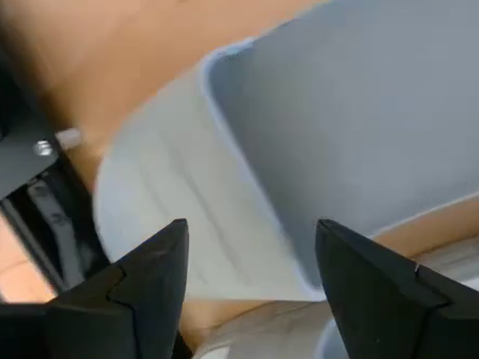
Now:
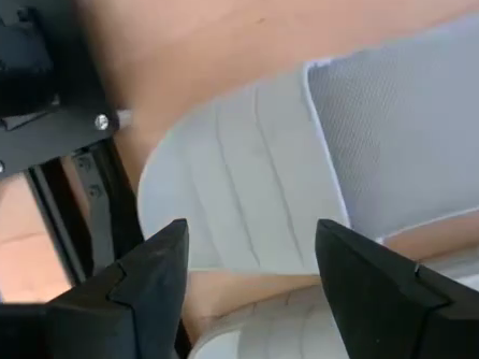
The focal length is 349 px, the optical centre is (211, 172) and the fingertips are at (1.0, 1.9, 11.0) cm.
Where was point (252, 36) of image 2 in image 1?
[177, 20]
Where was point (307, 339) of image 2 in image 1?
[289, 353]
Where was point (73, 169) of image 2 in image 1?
[34, 198]
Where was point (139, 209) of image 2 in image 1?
[100, 232]
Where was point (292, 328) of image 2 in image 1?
[276, 343]
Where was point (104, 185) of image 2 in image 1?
[64, 212]
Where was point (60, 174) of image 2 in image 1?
[30, 203]
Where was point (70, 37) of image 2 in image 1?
out of view
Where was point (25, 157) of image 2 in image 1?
out of view
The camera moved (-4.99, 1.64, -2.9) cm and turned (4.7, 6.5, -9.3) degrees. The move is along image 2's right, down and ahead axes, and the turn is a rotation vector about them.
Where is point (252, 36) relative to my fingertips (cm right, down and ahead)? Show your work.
Same point in image 1: (177, 20)
Lens distortion: small
Corrected for the turn = (177, 20) rotated by (-4.7, -6.5, 9.3) degrees = (161, 45)
Shift in x = 161 − 252 = -91 px
Pixels from centre = 161 − 211 = -50 px
Depth = (focal length × move right − pixels from centre × move ahead) ÷ shift = (349 × (-4.99) − (-50) × (-2.9)) ÷ (-91) = (-1741.51 − 145) ÷ (-91) = -1886.51 ÷ (-91) = 20.7 cm
Right of the camera = (x − centre x) × depth ÷ focal length = (252 − 211) × 20.7 ÷ 349 = 2.4 cm
Down from the camera = (y − centre y) × depth ÷ focal length = (36 − 172) × 20.7 ÷ 349 = -8.1 cm
Offset = (right, down, depth) − fingertips = (2.4, -8.1, 20.7) − (1.0, 1.9, 11.0) = (1.4, -10.0, 9.7) cm
Between the fingers? no
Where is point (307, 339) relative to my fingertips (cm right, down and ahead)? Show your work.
Same point in image 1: (289, 353)
Lens distortion: small
Corrected for the turn = (289, 353) rotated by (-4.7, -6.5, 9.3) degrees = (218, 396)
Shift in x = 218 − 307 = -89 px
Pixels from centre = 218 − 211 = 7 px
Depth = (focal length × move right − pixels from centre × move ahead) ÷ shift = (349 × (-4.99) − 7 × (-2.9)) ÷ (-89) = (-1741.51 − (-20.3)) ÷ (-89) = -1721.21 ÷ (-89) = 19.3 cm
Right of the camera = (x − centre x) × depth ÷ focal length = (307 − 211) × 19.3 ÷ 349 = 5.3 cm
Down from the camera = (y − centre y) × depth ÷ focal length = (339 − 172) × 19.3 ÷ 349 = 9.2 cm
Offset = (right, down, depth) − fingertips = (5.3, 9.2, 19.3) − (1.0, 1.9, 11.0) = (4.3, 7.3, 8.3) cm
Between the fingers? no
